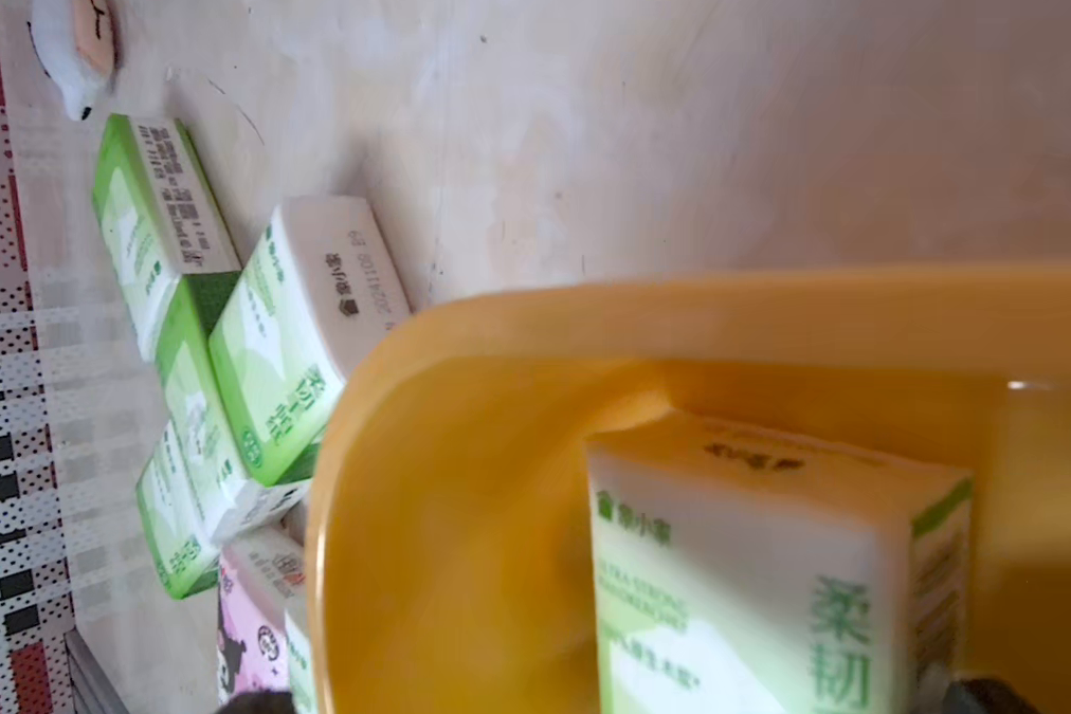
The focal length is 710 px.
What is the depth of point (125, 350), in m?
0.39
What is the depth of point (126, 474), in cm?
41.9
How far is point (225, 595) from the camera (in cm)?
24.9
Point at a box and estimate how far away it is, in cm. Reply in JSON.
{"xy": [783, 548], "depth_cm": 8.7}
